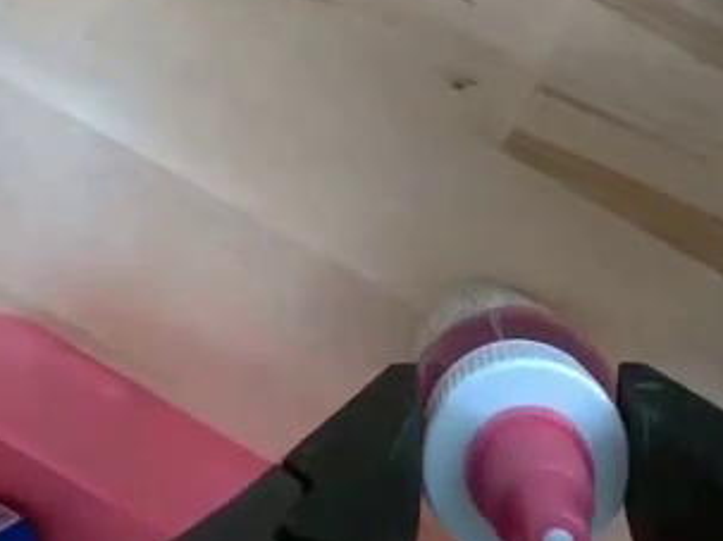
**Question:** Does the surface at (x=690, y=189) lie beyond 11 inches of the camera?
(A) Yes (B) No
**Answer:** B

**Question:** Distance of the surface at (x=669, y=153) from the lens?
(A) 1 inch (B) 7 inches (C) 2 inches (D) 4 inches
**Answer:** B

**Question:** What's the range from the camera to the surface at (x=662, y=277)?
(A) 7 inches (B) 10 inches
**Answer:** A

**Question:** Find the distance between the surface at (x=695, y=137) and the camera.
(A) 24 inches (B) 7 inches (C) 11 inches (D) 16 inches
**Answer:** B

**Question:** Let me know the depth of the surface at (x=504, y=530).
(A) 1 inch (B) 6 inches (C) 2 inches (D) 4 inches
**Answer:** D

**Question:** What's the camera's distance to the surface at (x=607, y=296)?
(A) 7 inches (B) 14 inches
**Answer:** A

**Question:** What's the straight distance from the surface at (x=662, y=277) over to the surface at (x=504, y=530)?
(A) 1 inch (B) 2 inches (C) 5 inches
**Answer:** C

